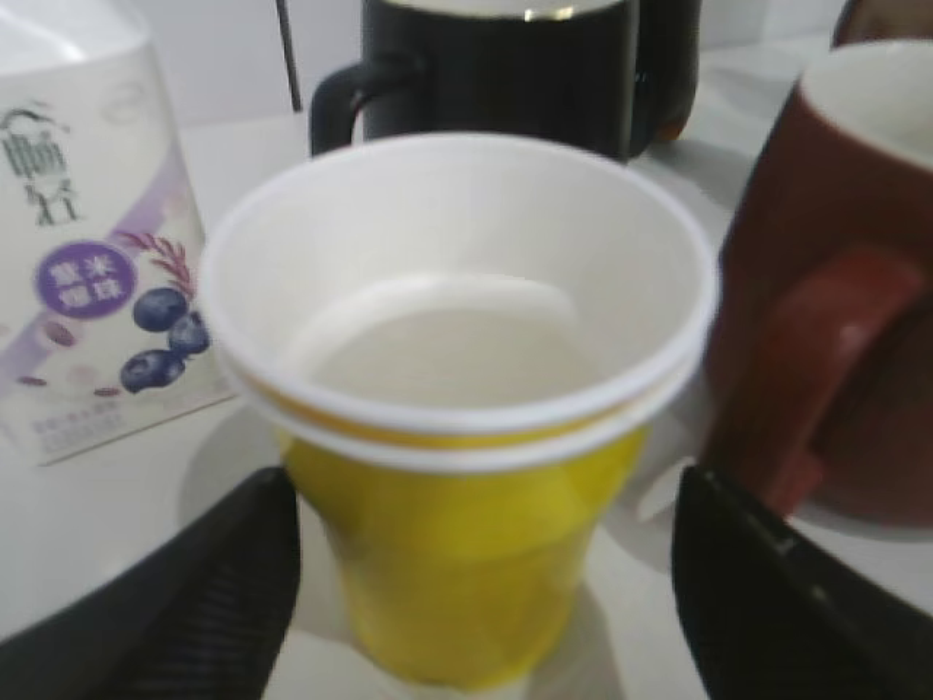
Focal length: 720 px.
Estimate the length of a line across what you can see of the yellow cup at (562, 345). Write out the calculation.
True span ~ 6.4 cm
Opposite edges: (294, 478), (715, 271)
Span in the image = sqrt((715 - 294)**2 + (478 - 271)**2) = 469 px
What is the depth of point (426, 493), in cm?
8.5
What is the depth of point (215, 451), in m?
0.18
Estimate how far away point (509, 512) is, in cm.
9.0
